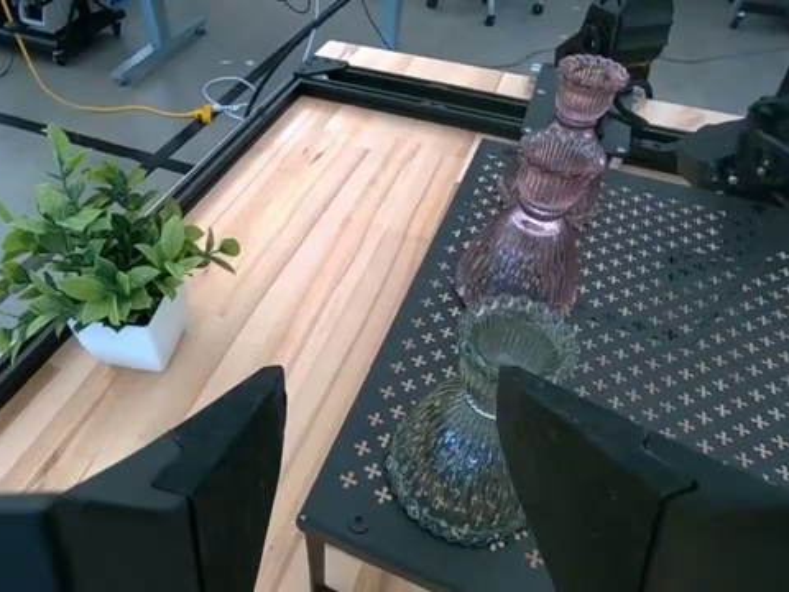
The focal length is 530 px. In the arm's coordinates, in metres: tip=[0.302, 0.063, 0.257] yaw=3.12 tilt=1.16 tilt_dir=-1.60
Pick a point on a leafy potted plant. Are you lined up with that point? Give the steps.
Leafy potted plant: pixel (114, 254)
Going straight down, the gripper lands: below the image
Gap right in the image ≈ -0.162 m
Gap up in the image ≈ 0.211 m
Image right, in the arm's axes = (cos(yaw), sin(yaw)) = (cos(3.12), sin(3.12)) = (-1.000, 0.022)
Image up, in the arm's axes = (-sin(yaw), cos(yaw)) = (-0.022, -1.000)
Move = gap right × image right + gap up × image up = -0.162 × (-1.000, 0.022) + 0.211 × (-0.022, -1.000) = (0.157, -0.215) m
Goal = tip + move = (0.302, 0.063) + (0.157, -0.215) = (0.459, -0.152) m
Distance to move = √(0.157² + (-0.215)²) = 0.266 m
Lined up (within 0.02 m)? 0.266 ≥ 0.02, so no
